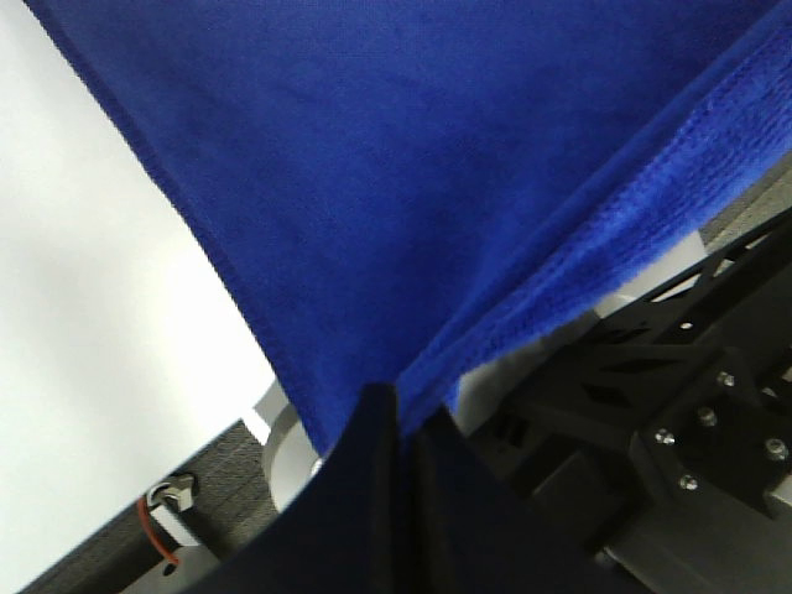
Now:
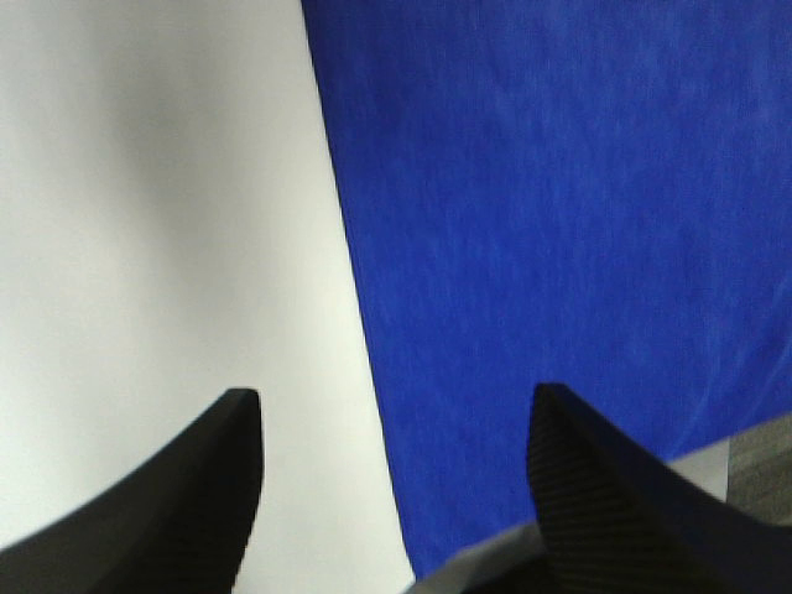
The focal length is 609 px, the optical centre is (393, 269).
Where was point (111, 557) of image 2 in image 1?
on the gripper
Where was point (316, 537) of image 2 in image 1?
[139, 314]
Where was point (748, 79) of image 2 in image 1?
out of view
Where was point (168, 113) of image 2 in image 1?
out of view
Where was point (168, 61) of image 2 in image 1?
out of view
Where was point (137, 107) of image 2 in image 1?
out of view
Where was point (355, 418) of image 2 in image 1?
[110, 153]
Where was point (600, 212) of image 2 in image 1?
out of view
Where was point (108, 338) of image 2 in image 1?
out of view
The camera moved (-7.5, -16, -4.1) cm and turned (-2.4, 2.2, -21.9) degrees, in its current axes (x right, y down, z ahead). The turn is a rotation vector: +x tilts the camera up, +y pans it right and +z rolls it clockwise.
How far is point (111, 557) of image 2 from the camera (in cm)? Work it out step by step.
In image 1: it moves with the camera, so can't triangulate
Depth ≈ 6.5 cm
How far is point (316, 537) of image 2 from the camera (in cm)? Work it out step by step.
In image 1: (139, 314)
Lens distortion: small
Corrected for the turn = (139, 314) rotated by (2.4, -2.2, 21.9) degrees = (118, 185)
Shift in y = 185 - 537 = -352 px
Pixels from centre = 185 - 269 = -84 px
Depth = (focal length × move down - pixels from centre × move ahead) / shift = (609 × (-16) - (-84) × (-4.1)) / (-352) = (-9744 - 344.4) / (-352) = -10088.4 / (-352) = 28.7 cm
